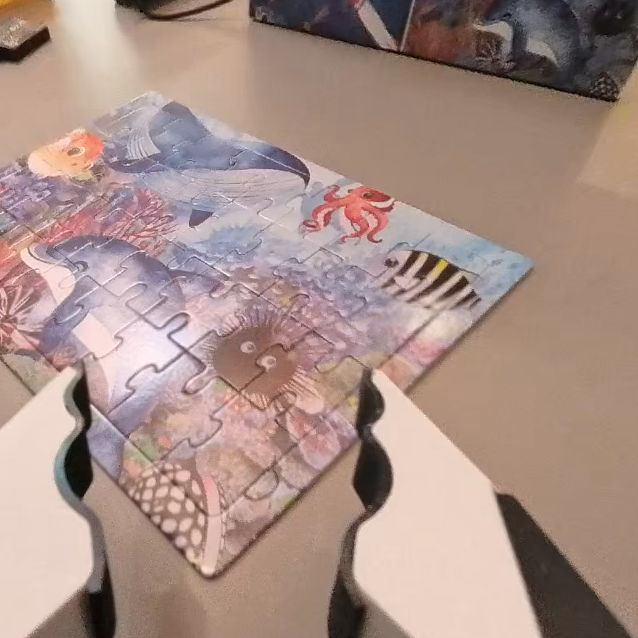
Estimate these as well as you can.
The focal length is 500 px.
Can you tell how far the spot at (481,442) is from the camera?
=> Approx. 19.9 centimeters
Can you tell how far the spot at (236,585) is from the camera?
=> Approx. 15.2 centimeters
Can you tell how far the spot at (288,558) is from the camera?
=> Approx. 16.1 centimeters
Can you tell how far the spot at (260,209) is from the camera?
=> Approx. 29.8 centimeters
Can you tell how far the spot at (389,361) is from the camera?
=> Approx. 22.5 centimeters
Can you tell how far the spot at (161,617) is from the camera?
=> Approx. 14.3 centimeters
